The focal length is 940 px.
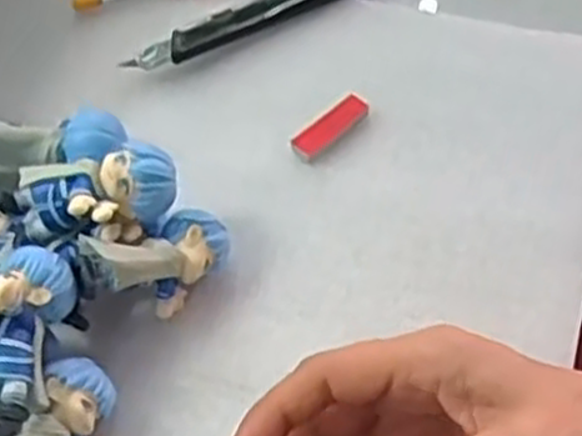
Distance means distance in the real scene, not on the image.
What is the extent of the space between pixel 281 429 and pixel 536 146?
0.188m

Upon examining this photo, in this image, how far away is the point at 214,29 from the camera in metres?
0.438

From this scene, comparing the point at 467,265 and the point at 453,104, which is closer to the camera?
the point at 467,265

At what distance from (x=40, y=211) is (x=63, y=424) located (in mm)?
80

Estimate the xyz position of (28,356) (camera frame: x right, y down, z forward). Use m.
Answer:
(-0.087, 0.047, 0.318)

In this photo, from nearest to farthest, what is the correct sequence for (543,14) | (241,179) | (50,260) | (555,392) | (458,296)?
(555,392) → (50,260) → (458,296) → (241,179) → (543,14)

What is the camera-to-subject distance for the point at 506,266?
36.7 centimetres

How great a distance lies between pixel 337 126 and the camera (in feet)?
1.353

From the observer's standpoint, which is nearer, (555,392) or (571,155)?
(555,392)

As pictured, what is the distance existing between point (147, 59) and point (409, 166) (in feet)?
0.419

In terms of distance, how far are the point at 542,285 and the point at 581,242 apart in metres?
0.024

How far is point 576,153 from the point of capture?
0.395m

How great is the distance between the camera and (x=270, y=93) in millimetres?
425

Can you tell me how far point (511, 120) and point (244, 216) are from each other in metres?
0.124

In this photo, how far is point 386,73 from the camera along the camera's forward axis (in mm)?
424

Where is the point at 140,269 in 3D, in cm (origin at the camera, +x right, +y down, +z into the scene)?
(-5.4, 1.9, 34.3)

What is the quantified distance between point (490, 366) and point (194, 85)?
0.206 m

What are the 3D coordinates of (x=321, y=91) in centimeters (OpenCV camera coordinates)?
(1.4, -5.5, 42.2)

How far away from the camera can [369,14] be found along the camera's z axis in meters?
0.450

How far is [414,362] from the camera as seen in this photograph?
27.9 cm

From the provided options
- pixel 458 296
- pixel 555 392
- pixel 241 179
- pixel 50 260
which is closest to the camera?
pixel 555 392

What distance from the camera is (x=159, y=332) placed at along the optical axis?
36.7 centimetres

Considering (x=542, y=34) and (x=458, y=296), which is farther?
(x=542, y=34)
